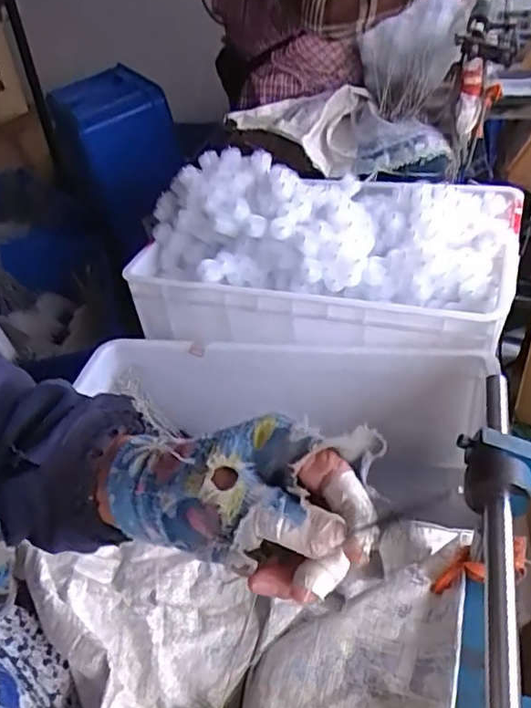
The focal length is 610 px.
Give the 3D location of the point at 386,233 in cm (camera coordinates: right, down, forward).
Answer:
(20.3, -20.3, 104.5)

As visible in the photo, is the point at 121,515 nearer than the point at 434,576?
Yes

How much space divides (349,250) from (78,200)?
122.1 cm

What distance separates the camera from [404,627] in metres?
0.419

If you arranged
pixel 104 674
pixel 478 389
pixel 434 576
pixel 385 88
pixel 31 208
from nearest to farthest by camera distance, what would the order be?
pixel 104 674
pixel 434 576
pixel 478 389
pixel 385 88
pixel 31 208

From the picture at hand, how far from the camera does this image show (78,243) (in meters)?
1.938

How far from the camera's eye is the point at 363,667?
40.1 cm

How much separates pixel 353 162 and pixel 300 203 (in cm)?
33.7

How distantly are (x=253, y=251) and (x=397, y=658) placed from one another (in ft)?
2.458

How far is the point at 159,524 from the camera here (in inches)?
11.51

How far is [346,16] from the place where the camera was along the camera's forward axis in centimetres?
110.0

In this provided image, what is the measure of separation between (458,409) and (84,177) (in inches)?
54.33

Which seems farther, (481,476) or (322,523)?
(481,476)

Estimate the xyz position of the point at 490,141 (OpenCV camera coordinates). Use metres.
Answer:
(0.596, -0.561, 1.668)

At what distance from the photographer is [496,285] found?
0.926m

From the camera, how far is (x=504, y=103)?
4.279 ft

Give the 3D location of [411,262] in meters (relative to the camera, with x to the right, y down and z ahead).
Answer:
(0.230, -0.143, 0.975)

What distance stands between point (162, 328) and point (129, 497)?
765 millimetres

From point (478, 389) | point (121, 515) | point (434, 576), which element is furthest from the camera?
point (478, 389)

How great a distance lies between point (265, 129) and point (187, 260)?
0.398 metres

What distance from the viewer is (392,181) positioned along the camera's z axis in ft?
4.029

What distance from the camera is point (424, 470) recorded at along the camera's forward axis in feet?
3.327

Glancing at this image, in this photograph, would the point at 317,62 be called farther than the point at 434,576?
Yes
